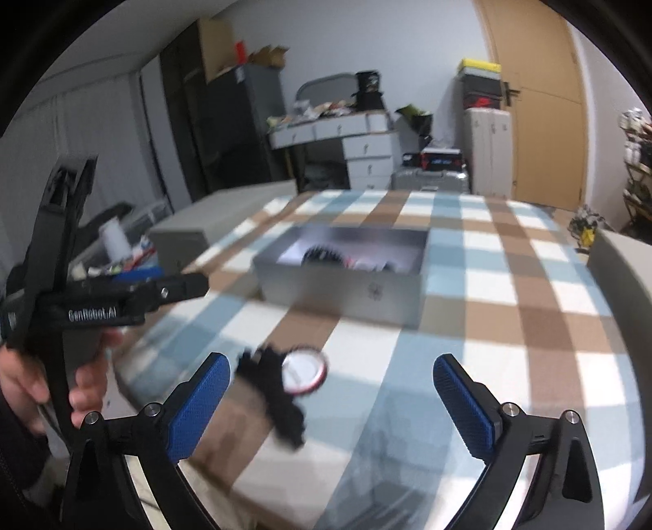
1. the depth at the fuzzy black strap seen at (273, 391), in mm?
170
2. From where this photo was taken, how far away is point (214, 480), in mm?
128
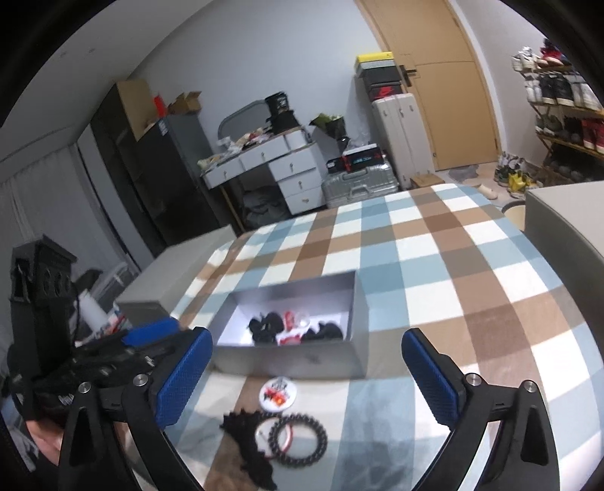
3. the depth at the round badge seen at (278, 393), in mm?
216
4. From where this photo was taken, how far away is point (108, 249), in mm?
2392
